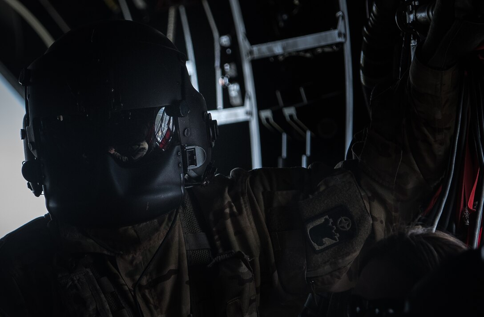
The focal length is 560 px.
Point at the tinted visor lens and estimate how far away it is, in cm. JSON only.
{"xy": [109, 135], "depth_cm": 88.4}
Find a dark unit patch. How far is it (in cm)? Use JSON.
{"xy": [330, 228], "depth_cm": 94.8}
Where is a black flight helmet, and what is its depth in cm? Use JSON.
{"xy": [114, 126], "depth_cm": 88.6}
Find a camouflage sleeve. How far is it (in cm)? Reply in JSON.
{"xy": [407, 144], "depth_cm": 89.3}
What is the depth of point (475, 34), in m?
0.762
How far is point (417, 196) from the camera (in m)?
0.916
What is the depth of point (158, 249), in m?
0.933
